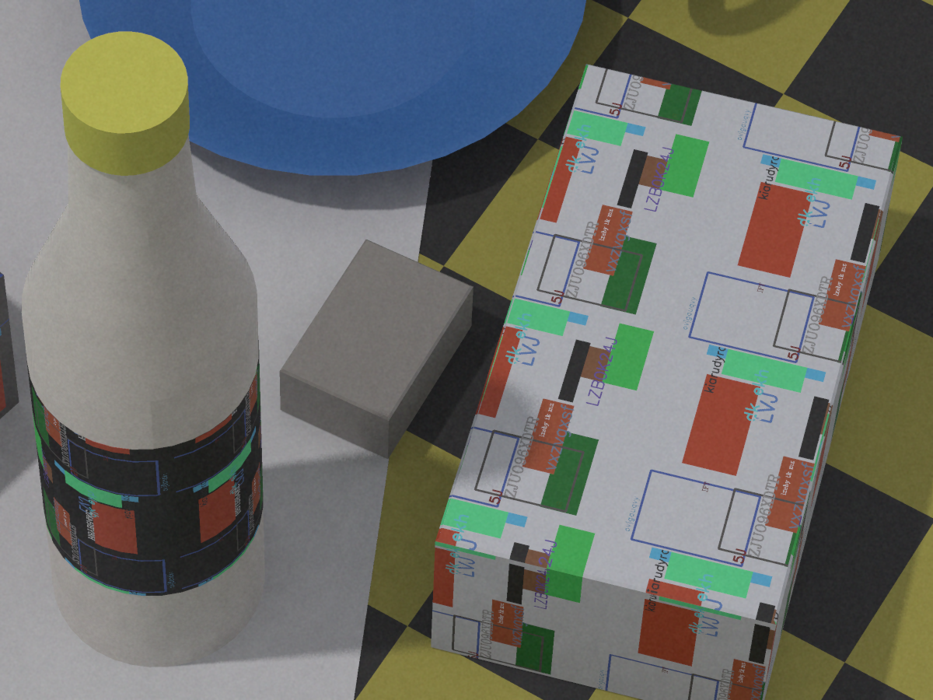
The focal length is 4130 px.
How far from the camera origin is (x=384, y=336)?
46.65 inches

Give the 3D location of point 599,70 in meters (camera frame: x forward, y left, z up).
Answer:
(1.193, -0.039, 0.081)

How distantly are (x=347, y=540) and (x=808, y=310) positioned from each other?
146 mm

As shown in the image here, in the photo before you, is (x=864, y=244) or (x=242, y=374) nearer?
(x=242, y=374)

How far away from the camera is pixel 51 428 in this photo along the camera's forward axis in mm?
1065

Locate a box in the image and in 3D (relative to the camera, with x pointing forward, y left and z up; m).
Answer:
(663,393), at (1.133, -0.054, -0.012)

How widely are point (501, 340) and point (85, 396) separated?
149 mm

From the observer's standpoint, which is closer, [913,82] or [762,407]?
[762,407]

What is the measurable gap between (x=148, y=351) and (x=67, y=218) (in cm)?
3.9

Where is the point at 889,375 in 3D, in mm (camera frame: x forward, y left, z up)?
(1209, -124, -7)

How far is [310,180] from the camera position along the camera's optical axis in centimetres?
124.2

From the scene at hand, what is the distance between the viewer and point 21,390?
1.198m

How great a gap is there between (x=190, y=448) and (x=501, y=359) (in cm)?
11.5

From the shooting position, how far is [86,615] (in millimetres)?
1138

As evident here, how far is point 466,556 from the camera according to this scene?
110.8cm

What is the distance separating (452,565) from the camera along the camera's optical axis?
111.4 centimetres

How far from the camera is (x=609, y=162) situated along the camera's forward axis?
1.175 m

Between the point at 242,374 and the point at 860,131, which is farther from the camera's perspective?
the point at 860,131
